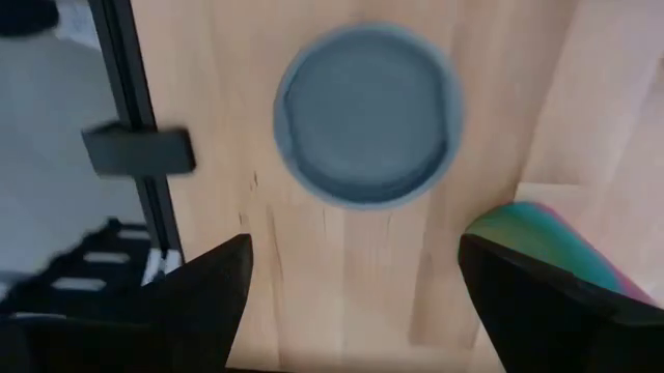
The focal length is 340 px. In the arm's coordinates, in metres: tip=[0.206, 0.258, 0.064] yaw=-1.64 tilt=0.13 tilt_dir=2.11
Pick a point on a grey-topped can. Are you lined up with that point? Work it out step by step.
Grey-topped can: pixel (368, 114)
Going straight down, the gripper lands at: (365, 162)
Offset right in the image ≈ 0.000 m
Offset up in the image ≈ 0.025 m
Image right, in the arm's axes = (cos(yaw), sin(yaw)) = (cos(-1.64), sin(-1.64)) = (-0.069, -0.998)
Image up, in the arm's axes = (-sin(yaw), cos(yaw)) = (0.998, -0.069)
Move = offset right × image right + offset up × image up = 0.000 × (-0.069, -0.998) + 0.025 × (0.998, -0.069) = (0.025, -0.002) m
Goal = tip + move = (0.206, 0.258) + (0.025, -0.002) = (0.231, 0.256) m
Length of the move = √(0.025² + (-0.002)²) = 0.025 m
Lined up (within 0.02 m)? 0.025 ≥ 0.02, so no
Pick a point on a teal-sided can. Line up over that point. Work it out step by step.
Teal-sided can: pixel (550, 250)
Going straight down, the gripper lands at: (365, 162)
Offset right in the image ≈ 0.080 m
Offset up in the image ≈ -0.020 m
Image right, in the arm's axes = (cos(yaw), sin(yaw)) = (cos(-1.64), sin(-1.64)) = (-0.069, -0.998)
Image up, in the arm's axes = (-sin(yaw), cos(yaw)) = (0.998, -0.069)
Move = offset right × image right + offset up × image up = 0.080 × (-0.069, -0.998) + (-0.020) × (0.998, -0.069) = (-0.025, -0.078) m
Goal = tip + move = (0.206, 0.258) + (-0.025, -0.078) = (0.181, 0.180) m
Length of the move = √((-0.025)² + (-0.078)²) = 0.082 m
Lined up before the move (within 0.02 m)? 0.082 ≥ 0.02, so no
